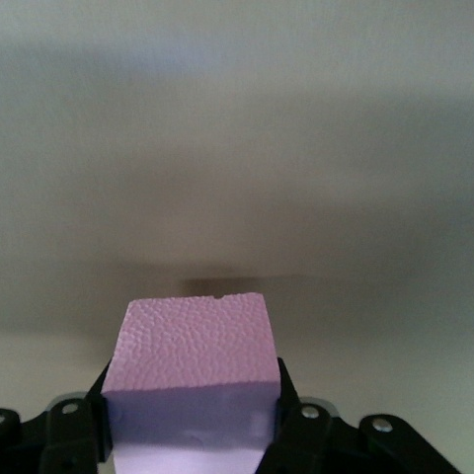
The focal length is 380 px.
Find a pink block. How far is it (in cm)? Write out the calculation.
Location: (192, 387)
Edge pixels: (104, 383), (279, 383)
Apparent span = 279 - 104 = 175 px
Real span ≈ 5.6 cm
Distance from the camera = focal length · real span / apparent span = 380 · 5.6 / 175 = 12.2 cm
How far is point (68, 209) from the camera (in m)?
0.179
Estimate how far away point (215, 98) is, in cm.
15.7
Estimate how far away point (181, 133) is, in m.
0.164
